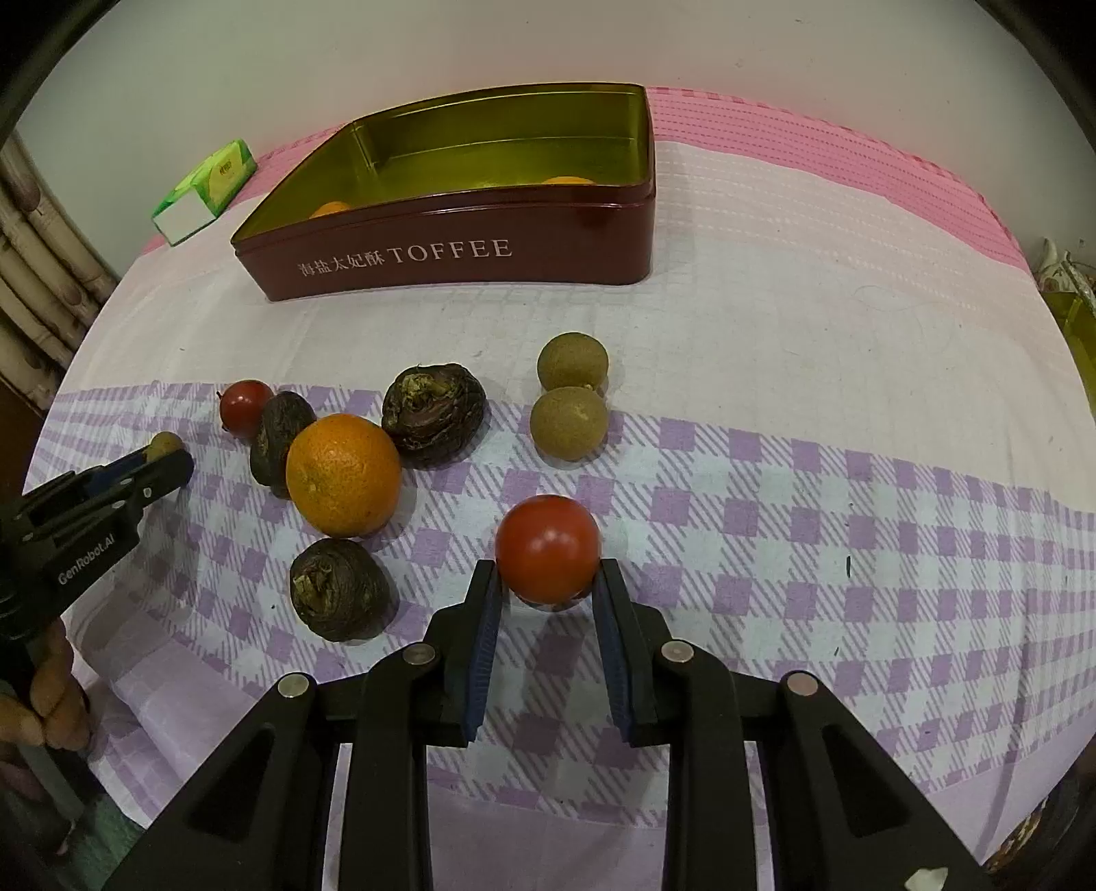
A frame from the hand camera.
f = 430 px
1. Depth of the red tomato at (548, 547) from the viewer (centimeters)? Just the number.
10.9
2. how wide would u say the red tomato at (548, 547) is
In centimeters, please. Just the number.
2.9
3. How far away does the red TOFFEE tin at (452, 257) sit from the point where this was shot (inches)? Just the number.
6.9
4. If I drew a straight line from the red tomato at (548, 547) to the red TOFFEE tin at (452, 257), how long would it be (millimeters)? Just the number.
141
